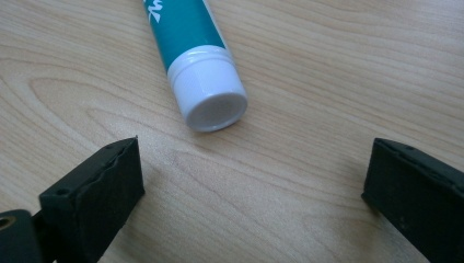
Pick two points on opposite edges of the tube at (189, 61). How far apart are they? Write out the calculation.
True size ≈ 2.7 cm
Edges: (167, 70), (227, 47)
Apparent size = √((227 − 167)² + (70 − 47)²) = 64 px
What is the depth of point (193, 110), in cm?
9.2
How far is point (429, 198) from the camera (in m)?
0.062
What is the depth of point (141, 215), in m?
0.098
